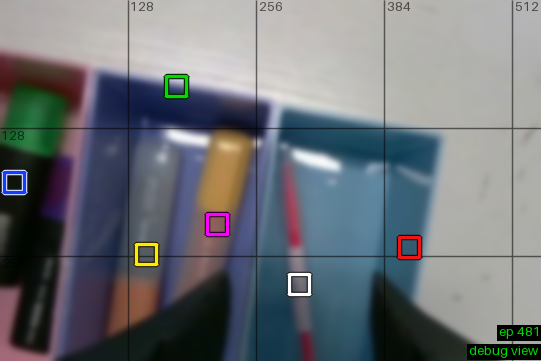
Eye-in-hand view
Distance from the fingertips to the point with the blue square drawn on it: 0.175 m.
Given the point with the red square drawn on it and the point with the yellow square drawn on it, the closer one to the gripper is the point with the red square drawn on it.
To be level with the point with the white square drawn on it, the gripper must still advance 0.063 m.
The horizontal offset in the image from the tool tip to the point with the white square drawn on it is 0.006 m left.
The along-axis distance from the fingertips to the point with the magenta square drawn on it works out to 0.076 m.
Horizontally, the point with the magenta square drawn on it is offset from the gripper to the left.
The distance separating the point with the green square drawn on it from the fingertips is 0.099 m.
